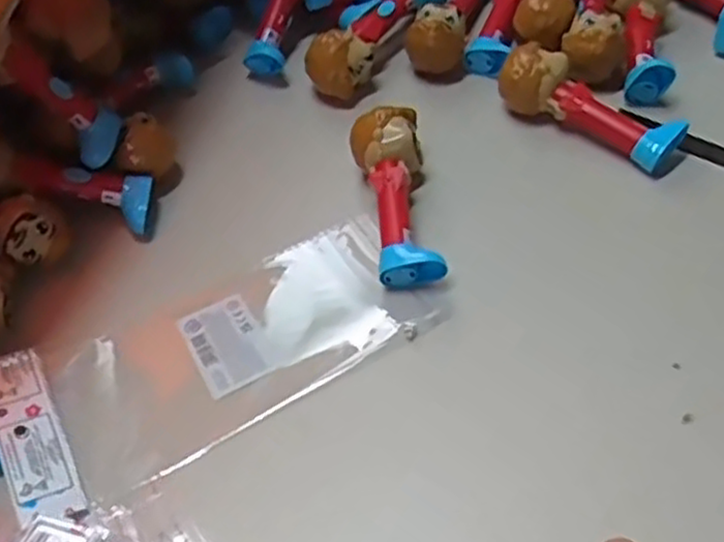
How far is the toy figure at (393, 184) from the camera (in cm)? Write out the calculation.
Opposite edges: (379, 106), (417, 287)
Real size ≈ 11.1 cm
Size in the image = √((417 − 379)² + (287 − 106)²) = 185 px
Focal length ≈ 750 px
Depth = focal length × real size ÷ size in the image = 750 × 11.1 ÷ 185 = 45.0 cm
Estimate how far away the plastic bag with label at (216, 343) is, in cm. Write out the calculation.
Opposite edges: (75, 461), (422, 295)
Real size ≈ 21.4 cm
Size in the image = √((422 − 75)² + (461 − 295)²) = 385 px
Depth = focal length × real size ÷ size in the image = 750 × 21.4 ÷ 385 = 41.7 cm
